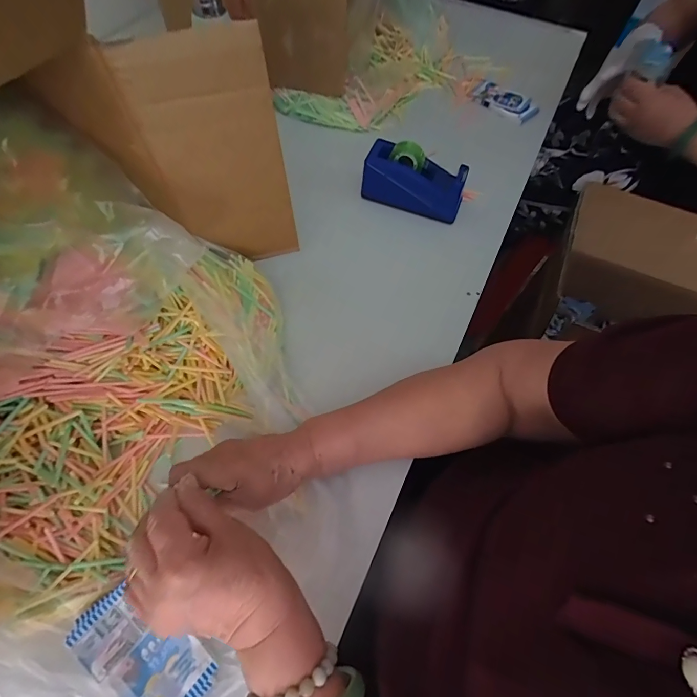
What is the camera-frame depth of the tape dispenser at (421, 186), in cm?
55.9
